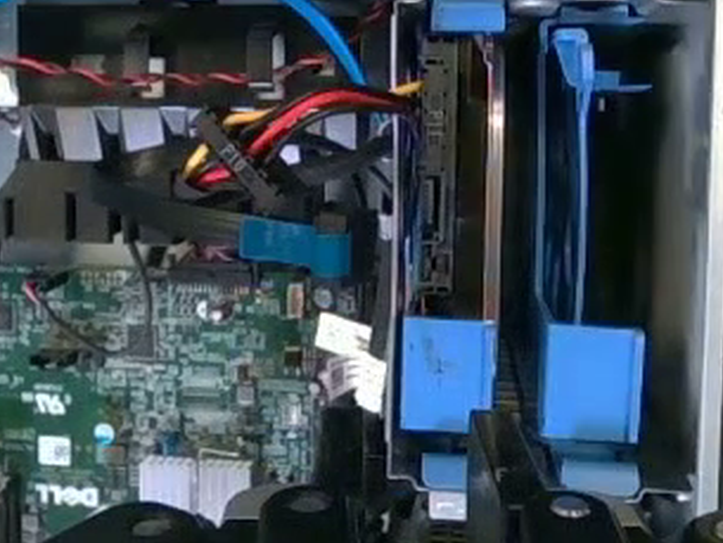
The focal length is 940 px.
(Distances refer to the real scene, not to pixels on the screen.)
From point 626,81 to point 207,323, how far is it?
19.8cm

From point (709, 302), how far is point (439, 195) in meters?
0.064

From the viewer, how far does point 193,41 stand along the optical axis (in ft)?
0.880

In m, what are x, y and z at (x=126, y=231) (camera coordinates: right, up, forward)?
(-0.073, 0.013, 0.290)

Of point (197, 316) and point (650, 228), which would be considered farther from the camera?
point (197, 316)

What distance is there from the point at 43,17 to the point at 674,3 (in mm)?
181

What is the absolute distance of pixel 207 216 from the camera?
0.191 meters

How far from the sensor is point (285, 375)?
37.1cm

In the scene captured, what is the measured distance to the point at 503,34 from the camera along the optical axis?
22.0cm

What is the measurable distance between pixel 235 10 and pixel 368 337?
110 mm

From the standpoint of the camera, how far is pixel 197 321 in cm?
37.1

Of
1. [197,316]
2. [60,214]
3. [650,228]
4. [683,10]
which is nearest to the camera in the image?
[683,10]

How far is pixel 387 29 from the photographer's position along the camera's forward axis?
25.8 cm

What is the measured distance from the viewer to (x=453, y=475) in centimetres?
22.1

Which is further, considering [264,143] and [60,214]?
[60,214]

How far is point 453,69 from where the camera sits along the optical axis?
0.214m

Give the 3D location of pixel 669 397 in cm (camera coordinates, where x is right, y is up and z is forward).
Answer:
(7.3, -3.0, 22.6)
